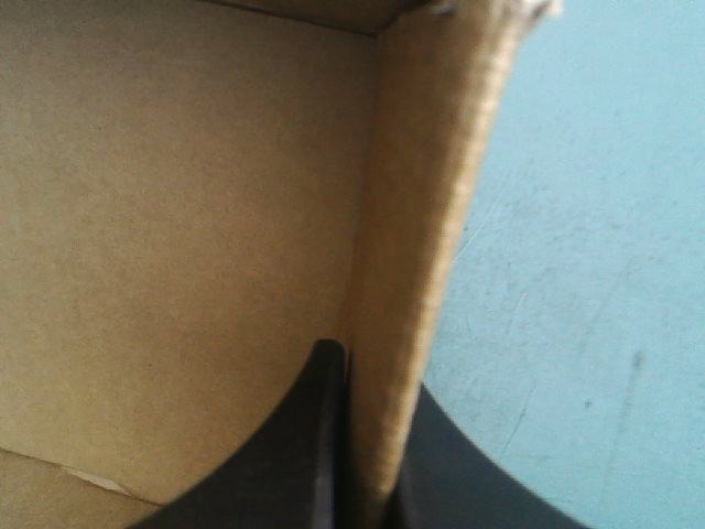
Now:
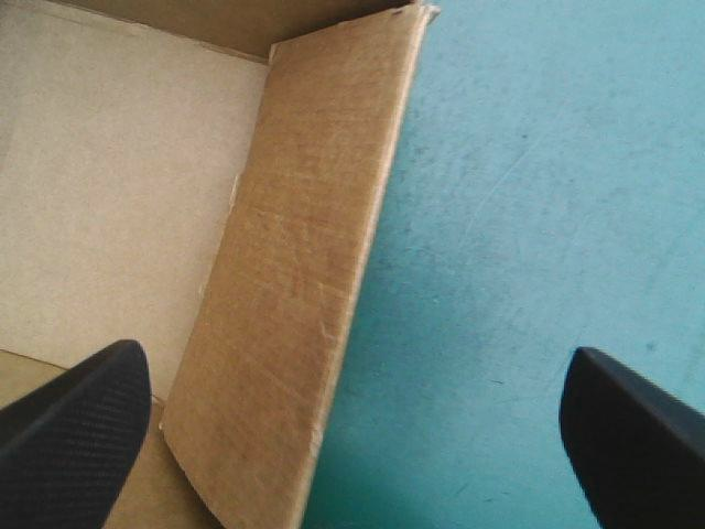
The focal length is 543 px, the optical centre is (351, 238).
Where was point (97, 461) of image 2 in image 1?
on the gripper
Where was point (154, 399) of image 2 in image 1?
[159, 491]
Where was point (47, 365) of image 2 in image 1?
[53, 465]
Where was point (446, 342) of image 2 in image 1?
hidden
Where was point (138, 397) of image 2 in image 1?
on the gripper
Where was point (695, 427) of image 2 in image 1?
on the gripper
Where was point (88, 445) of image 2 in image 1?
on the gripper
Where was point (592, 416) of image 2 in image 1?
on the gripper
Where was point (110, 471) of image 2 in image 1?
on the gripper
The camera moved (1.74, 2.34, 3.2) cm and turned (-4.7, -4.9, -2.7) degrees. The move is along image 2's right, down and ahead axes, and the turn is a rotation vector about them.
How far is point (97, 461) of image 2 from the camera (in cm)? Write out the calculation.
Match in image 1: it moves with the camera, so can't triangulate
Depth by eye ≈ 10.0 cm
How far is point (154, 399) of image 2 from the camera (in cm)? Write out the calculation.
Match in image 1: (159, 491)
Lens distortion: small
With the camera's turn undone = (159, 491) rotated by (4.7, 4.9, 2.7) degrees = (205, 425)
Shift in x = 205 - 154 = 51 px
Pixels from centre = 205 - 351 = -146 px
Depth = (focal length × move right - pixels from centre × move ahead) / shift = (543 × 1.74 - (-146) × 3.2) / 51 = (944.82 - (-467.2)) / 51 = 1412.02 / 51 = 27.7 cm
